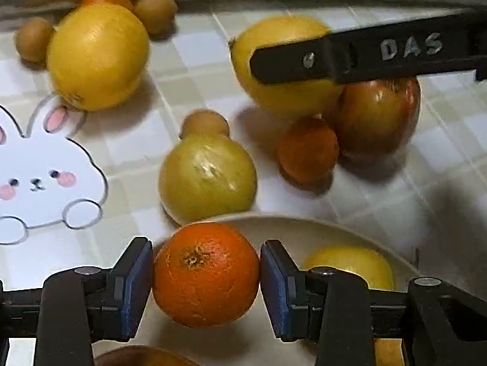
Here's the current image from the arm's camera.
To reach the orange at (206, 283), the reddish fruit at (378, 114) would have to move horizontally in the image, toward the left.
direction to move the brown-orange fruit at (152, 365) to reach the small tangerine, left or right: right
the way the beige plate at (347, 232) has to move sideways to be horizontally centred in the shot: left.
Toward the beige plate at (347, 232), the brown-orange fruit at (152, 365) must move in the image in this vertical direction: up.
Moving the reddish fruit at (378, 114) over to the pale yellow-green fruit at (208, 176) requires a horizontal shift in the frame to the left.
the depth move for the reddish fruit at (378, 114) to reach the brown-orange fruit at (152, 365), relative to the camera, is closer
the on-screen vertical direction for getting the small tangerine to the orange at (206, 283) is down
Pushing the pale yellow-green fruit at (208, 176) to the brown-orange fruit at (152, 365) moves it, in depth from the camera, closer
